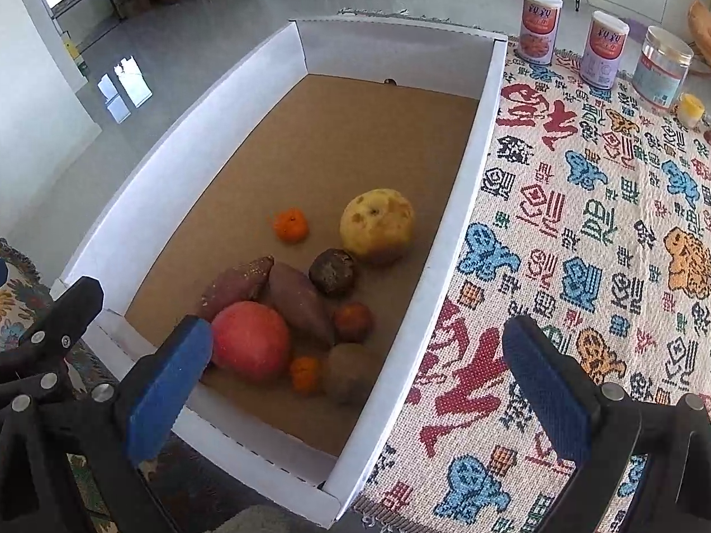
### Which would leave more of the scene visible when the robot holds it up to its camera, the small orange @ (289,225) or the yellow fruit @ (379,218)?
The small orange

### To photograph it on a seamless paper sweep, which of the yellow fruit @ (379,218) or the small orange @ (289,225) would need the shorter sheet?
The small orange

